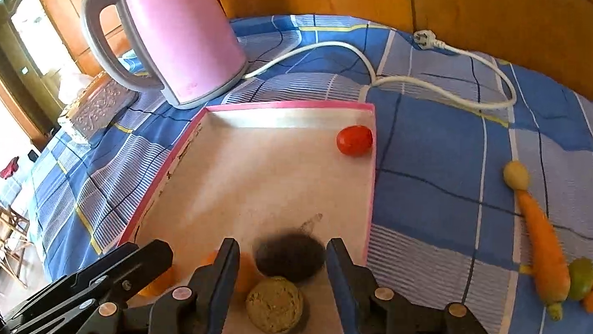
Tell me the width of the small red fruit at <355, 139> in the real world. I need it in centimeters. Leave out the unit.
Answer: 3.0
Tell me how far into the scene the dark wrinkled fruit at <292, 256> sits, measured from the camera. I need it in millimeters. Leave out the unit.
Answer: 172
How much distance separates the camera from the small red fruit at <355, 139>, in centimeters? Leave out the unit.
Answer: 20.0
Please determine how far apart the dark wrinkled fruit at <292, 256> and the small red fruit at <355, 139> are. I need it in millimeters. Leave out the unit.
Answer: 104
